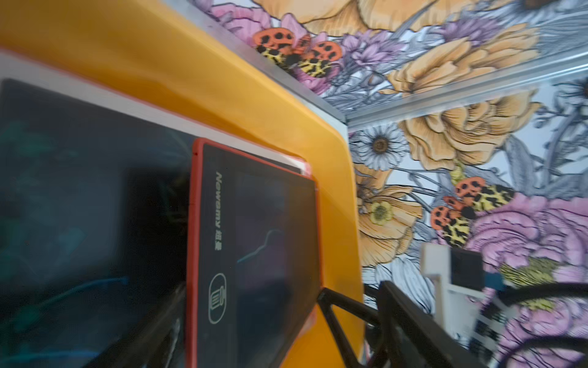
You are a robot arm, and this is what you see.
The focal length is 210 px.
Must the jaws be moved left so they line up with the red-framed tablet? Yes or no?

yes

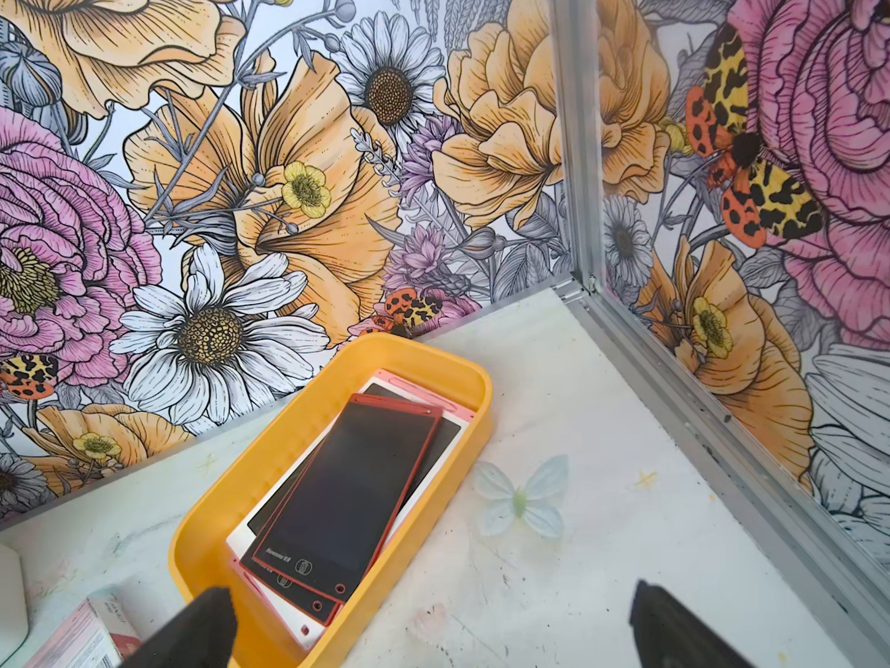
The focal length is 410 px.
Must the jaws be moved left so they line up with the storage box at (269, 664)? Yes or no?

yes

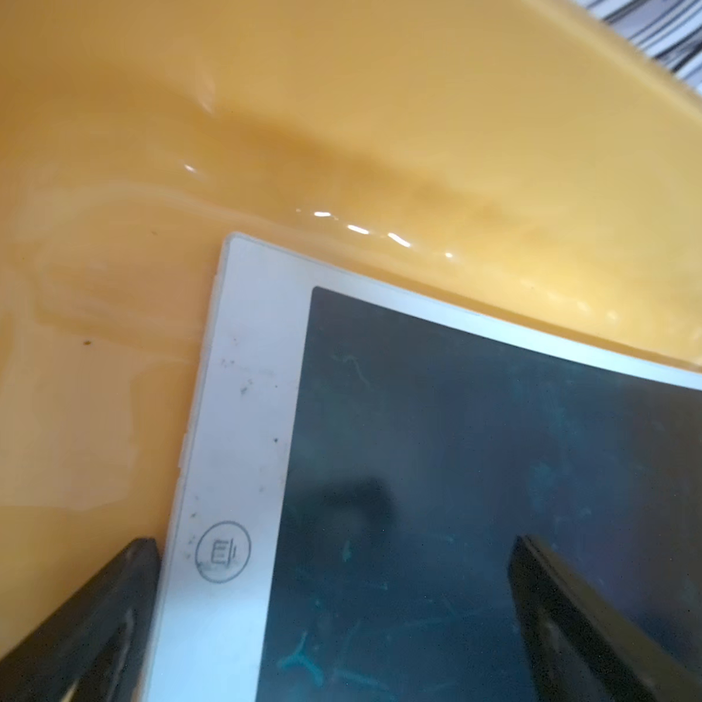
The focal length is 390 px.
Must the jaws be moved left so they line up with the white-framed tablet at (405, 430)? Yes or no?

no

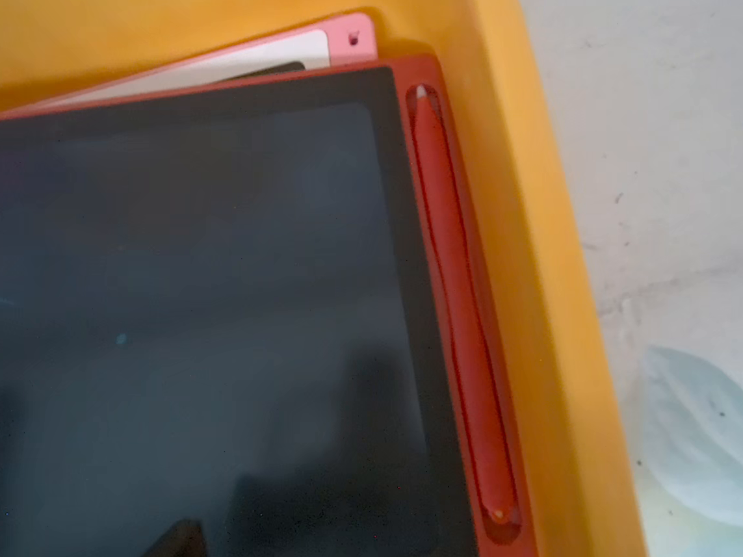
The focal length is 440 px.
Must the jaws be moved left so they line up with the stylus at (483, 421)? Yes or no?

no

